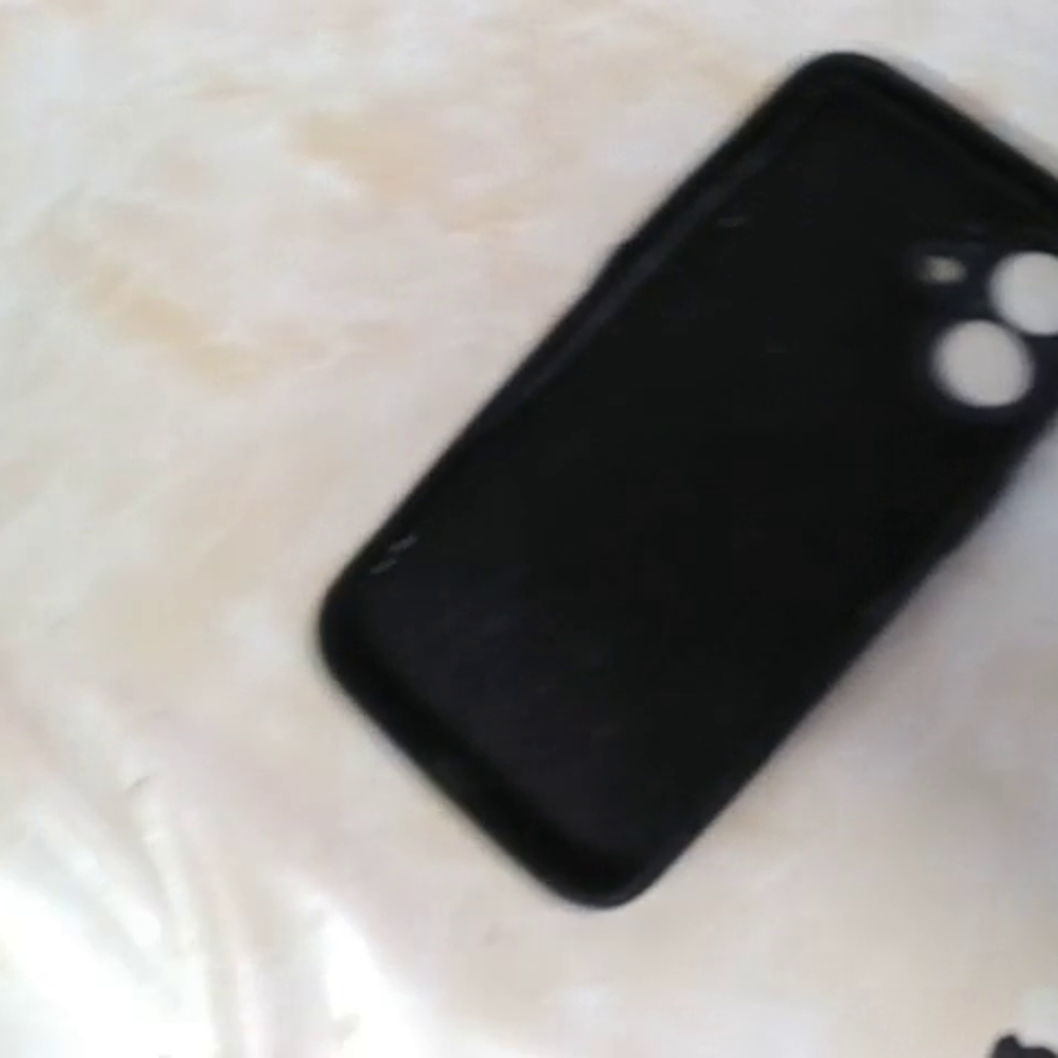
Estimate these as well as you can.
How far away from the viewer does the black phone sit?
Around 0.190 metres.
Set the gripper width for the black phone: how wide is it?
Probably around 0.080 metres.
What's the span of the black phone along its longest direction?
0.155 metres or so.
